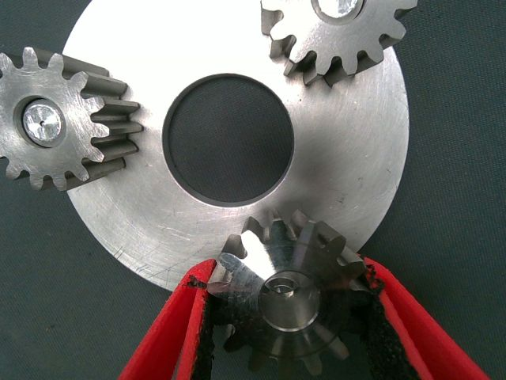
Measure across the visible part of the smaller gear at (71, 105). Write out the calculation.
Real size: about 3.9 cm
Edges: (71, 58), (71, 188)
Size in pixels = 188 - 58 = 130 px
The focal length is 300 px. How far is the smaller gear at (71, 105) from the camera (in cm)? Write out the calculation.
Distance = focal length * real size / size in pixels = 300 * 3.9 / 130 = 9.0 cm
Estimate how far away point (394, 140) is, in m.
0.117
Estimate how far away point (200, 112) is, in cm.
12.1
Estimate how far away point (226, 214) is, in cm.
12.4
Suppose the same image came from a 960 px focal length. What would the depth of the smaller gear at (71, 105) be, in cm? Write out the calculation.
Distance = focal length * real size / size in pixels = 960 * 3.9 / 130 = 28.8 cm
